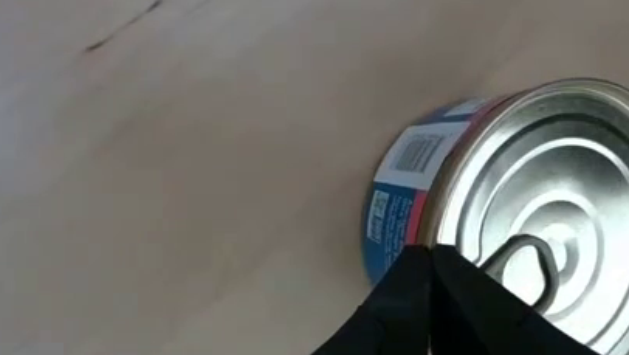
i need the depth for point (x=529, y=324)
approx. 0.067 m
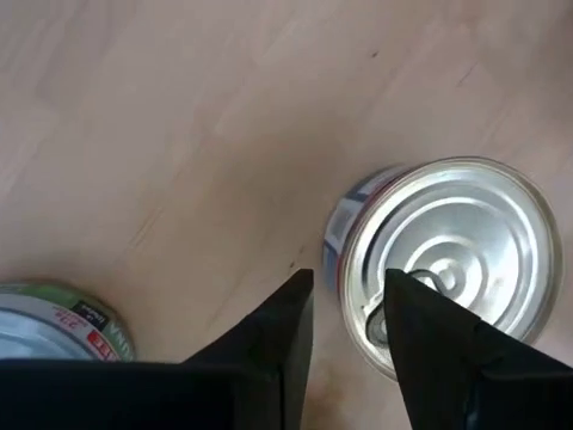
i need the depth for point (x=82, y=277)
approx. 0.153 m
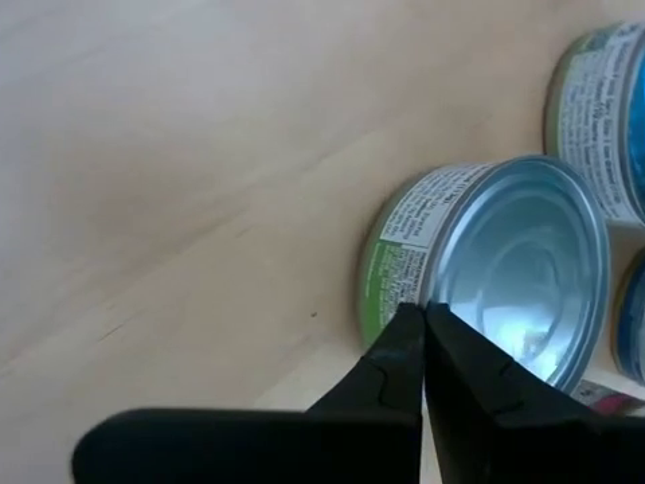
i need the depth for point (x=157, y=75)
approx. 0.099 m
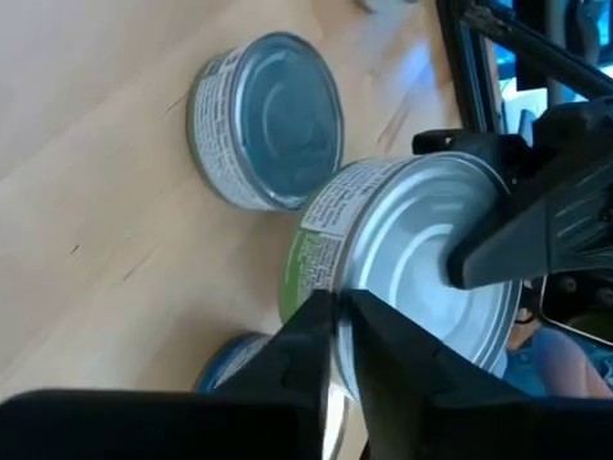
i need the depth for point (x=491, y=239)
approx. 0.133 m
